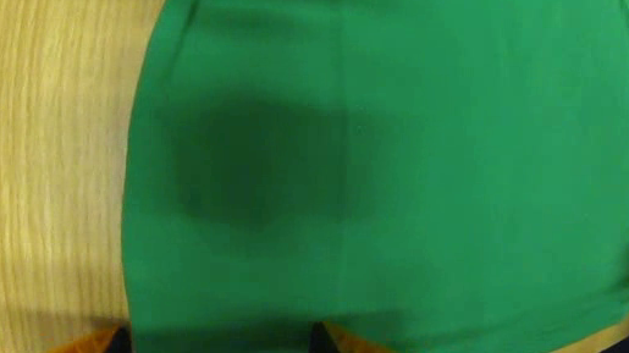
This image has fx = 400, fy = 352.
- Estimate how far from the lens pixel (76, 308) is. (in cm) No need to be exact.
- Estimated at 14 cm.
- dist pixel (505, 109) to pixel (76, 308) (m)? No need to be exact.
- The distance is about 0.23 m.
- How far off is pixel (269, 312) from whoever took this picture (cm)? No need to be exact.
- Close to 15 cm.
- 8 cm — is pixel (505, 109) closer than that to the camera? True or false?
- False.
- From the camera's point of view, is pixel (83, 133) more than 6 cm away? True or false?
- True.
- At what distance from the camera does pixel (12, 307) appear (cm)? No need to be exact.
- About 13 cm from the camera.
